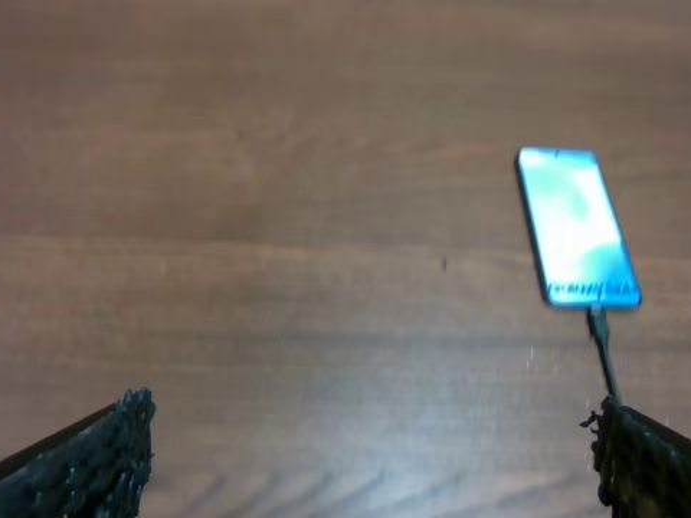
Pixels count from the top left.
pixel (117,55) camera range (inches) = 18.7
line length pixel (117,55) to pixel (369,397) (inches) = 16.4
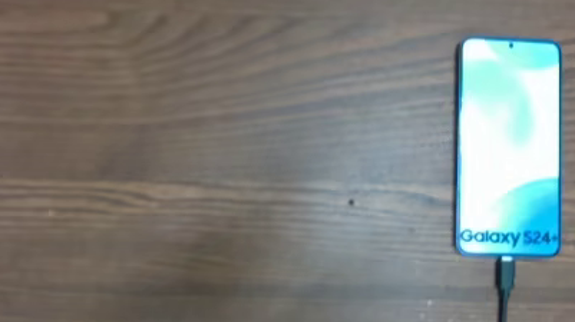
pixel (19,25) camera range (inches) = 13.9
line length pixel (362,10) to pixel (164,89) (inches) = 6.0
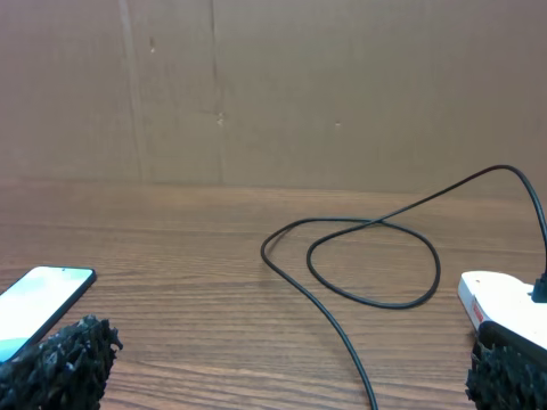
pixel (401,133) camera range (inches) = 22.4
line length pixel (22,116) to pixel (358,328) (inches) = 25.8
